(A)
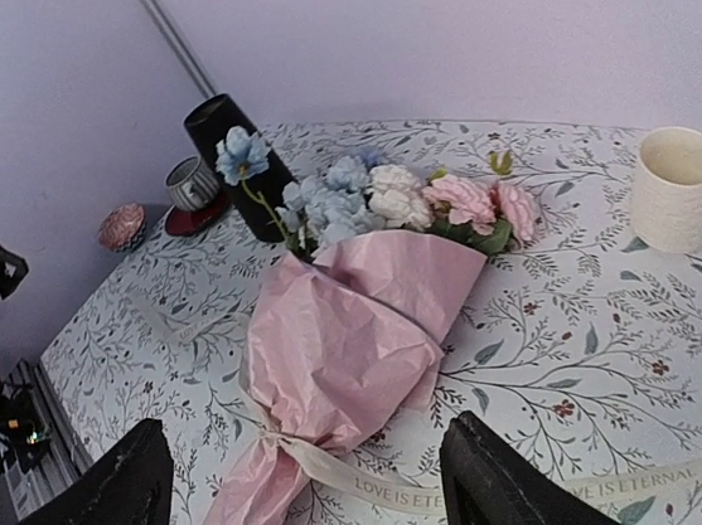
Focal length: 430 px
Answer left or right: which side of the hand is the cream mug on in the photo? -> Right
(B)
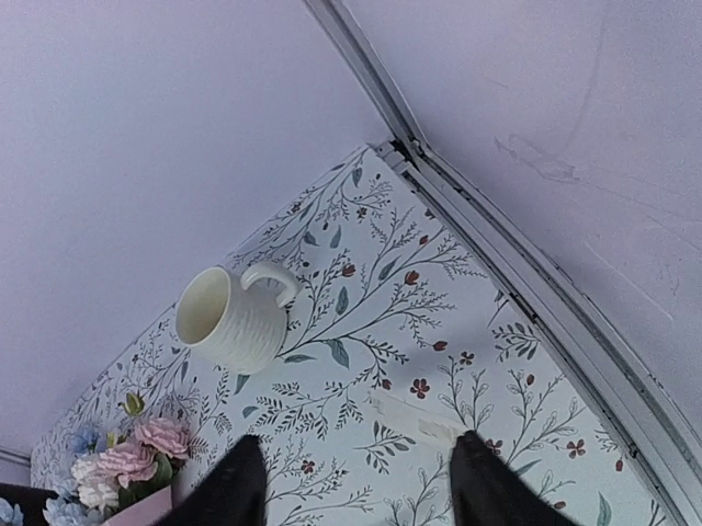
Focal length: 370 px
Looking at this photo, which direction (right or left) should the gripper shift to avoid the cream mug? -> Right
